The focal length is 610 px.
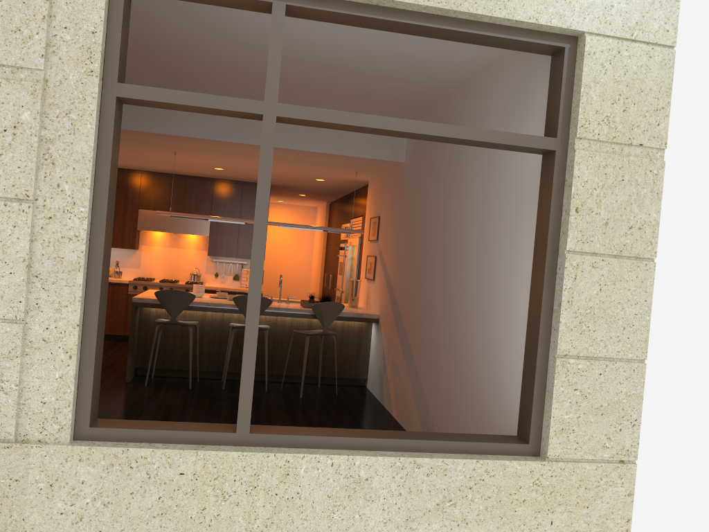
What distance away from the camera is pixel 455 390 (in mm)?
4494

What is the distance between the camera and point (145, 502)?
2.83 metres

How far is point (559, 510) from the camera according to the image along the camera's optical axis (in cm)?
317

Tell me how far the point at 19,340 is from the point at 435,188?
3593mm

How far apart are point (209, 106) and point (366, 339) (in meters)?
4.81

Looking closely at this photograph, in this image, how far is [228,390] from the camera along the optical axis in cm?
662

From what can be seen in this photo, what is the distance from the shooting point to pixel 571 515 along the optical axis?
318 centimetres

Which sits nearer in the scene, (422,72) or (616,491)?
(616,491)

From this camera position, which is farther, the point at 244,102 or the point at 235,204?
the point at 235,204

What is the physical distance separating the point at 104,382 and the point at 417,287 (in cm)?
349

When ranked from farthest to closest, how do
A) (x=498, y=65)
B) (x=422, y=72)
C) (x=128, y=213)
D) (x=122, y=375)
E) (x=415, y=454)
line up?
(x=128, y=213), (x=122, y=375), (x=422, y=72), (x=498, y=65), (x=415, y=454)

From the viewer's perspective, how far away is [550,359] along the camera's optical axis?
10.5 feet

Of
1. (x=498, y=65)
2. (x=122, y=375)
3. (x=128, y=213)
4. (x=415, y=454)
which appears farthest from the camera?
(x=128, y=213)

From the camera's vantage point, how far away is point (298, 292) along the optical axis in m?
13.7

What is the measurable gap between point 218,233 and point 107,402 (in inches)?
168

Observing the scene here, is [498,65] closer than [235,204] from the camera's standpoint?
Yes

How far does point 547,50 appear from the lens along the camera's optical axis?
10.7ft

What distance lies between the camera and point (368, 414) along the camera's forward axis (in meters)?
6.11

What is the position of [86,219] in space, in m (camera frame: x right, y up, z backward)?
(-1.21, 0.21, -2.78)

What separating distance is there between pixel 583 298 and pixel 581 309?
0.19 feet

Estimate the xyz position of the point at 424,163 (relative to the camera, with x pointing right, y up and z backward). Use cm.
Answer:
(66, 96, -576)

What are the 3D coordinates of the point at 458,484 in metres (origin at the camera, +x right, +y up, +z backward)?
(0.52, -1.09, -3.07)

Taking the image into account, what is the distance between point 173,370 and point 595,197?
5346 mm
